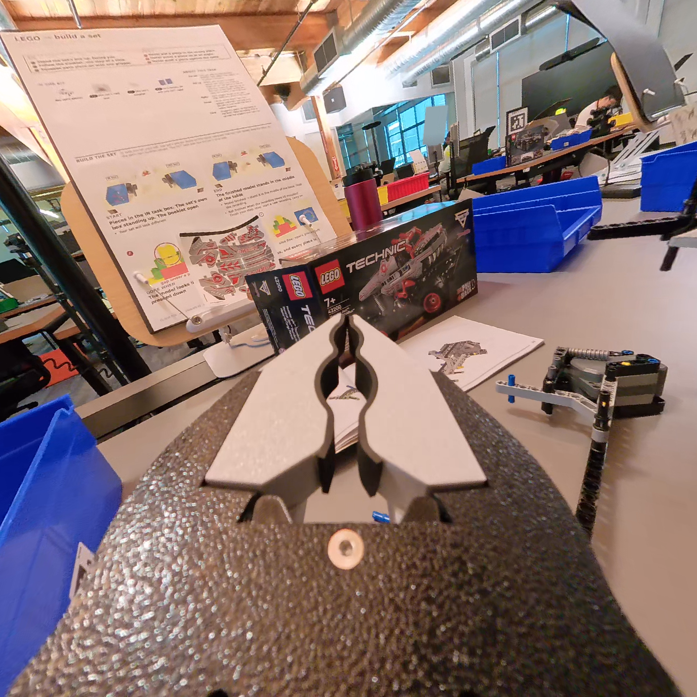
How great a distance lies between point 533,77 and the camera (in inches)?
191.77

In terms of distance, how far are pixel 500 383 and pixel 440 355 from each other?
10.7cm

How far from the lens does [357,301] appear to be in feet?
1.15

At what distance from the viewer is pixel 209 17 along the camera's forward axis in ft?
13.34

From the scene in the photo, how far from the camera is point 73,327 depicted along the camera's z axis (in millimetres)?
1280

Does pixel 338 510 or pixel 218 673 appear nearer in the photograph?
pixel 218 673

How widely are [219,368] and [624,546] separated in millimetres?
476

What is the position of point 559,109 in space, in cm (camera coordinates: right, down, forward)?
(226.2, -257.0, 313.9)

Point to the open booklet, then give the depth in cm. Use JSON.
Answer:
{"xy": [475, 351], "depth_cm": 32.8}

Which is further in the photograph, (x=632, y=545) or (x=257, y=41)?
(x=257, y=41)

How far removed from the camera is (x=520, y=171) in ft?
9.36

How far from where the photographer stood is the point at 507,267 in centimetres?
49.8

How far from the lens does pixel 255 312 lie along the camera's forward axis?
0.40m

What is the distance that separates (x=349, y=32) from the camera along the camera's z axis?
4.02 metres

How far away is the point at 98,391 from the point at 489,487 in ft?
7.08

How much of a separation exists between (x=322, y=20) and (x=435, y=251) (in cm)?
667.8

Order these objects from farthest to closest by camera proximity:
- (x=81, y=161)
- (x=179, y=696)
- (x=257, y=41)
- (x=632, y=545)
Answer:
(x=257, y=41)
(x=81, y=161)
(x=632, y=545)
(x=179, y=696)

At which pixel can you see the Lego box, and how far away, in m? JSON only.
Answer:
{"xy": [377, 278], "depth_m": 0.356}

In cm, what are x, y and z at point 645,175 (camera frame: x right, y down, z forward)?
(58.9, -34.3, 58.0)
